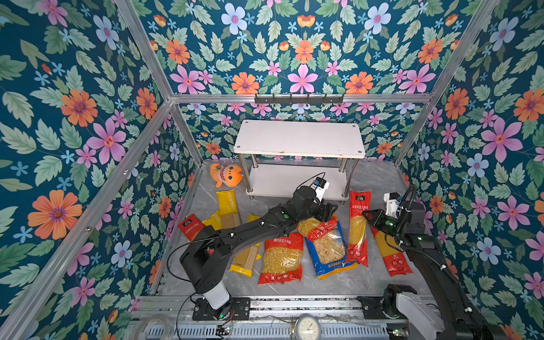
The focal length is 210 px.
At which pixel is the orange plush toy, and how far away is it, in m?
(231, 175), 1.058 m
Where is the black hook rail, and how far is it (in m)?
(272, 100), 0.937 m
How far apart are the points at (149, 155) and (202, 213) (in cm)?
34.7
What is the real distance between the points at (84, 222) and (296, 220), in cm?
57.2
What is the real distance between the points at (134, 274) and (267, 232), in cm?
59.8
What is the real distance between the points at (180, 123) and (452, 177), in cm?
127.2
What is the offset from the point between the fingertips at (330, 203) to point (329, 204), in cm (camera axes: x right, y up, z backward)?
-2.0, 0.6, 8.8
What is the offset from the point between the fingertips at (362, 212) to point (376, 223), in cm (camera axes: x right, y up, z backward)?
0.8, -2.2, 10.6
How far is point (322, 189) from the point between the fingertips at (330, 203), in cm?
11.3
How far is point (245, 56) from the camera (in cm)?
82.1
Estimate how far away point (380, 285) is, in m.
0.810
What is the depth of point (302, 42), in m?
0.784
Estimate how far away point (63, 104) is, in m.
0.528
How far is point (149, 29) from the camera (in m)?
0.755
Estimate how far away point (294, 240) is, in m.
0.886
